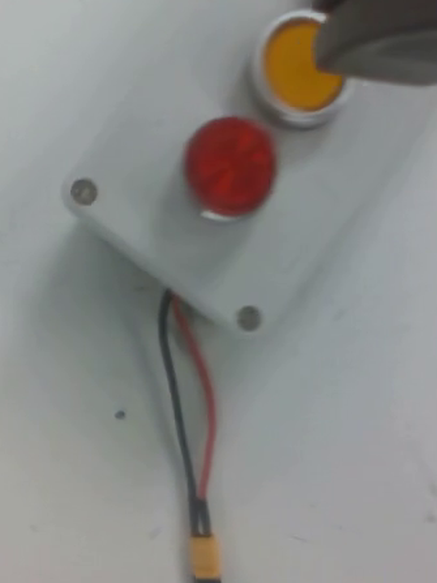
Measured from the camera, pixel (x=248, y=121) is 20.8 centimetres away.
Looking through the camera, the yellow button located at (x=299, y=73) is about 21.6 centimetres away.
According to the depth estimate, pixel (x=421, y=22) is 6.5 centimetres from the camera.
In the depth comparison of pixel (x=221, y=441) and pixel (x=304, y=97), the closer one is pixel (x=304, y=97).
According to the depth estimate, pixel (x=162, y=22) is 28.9 centimetres from the camera.
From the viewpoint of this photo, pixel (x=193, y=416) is 29.5 centimetres away.
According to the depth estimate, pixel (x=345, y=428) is 29.9 centimetres from the camera.
